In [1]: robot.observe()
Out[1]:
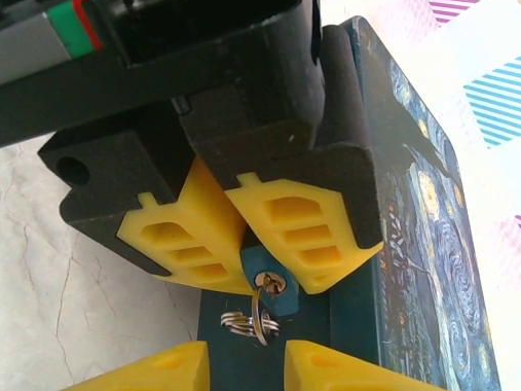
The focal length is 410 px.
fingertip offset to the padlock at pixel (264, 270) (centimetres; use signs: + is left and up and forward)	[-0.4, 1.5, 1.5]
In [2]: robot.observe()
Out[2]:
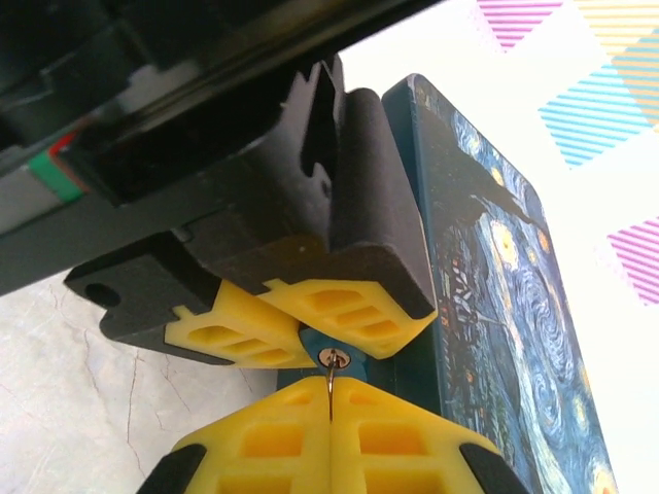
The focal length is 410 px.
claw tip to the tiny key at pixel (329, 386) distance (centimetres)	0.9
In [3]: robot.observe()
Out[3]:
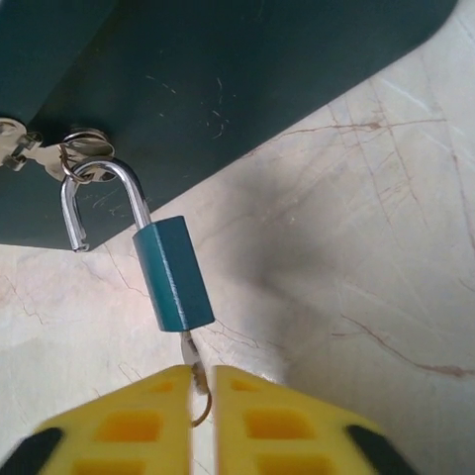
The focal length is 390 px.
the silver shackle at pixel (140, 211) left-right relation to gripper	left
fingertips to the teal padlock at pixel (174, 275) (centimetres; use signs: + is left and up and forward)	[0.7, 2.5, 0.9]
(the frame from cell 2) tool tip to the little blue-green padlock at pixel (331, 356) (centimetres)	1.1
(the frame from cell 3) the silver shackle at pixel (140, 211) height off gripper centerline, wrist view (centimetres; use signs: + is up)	3.6
